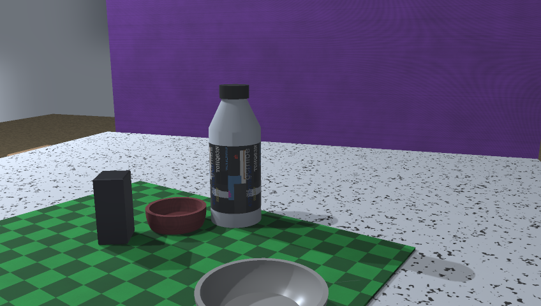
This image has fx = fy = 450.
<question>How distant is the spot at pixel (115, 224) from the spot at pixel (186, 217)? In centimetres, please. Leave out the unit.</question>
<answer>6.5</answer>
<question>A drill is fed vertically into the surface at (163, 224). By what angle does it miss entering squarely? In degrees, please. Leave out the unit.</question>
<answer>83</answer>
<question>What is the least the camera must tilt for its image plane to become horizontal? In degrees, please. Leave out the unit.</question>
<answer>77</answer>
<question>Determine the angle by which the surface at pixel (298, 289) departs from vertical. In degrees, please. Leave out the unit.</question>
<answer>44</answer>
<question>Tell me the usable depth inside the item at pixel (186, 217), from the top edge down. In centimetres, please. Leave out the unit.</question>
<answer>1.5</answer>
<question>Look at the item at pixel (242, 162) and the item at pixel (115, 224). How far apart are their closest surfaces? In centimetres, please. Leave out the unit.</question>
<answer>7.8</answer>
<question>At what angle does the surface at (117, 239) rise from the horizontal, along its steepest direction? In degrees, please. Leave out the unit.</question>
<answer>90</answer>
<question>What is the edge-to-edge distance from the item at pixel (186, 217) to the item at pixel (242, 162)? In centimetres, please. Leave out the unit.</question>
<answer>0.5</answer>
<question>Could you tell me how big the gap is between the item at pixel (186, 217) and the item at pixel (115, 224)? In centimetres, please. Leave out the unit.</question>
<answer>1.2</answer>
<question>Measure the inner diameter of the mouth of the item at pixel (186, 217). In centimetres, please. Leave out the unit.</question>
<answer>5.4</answer>
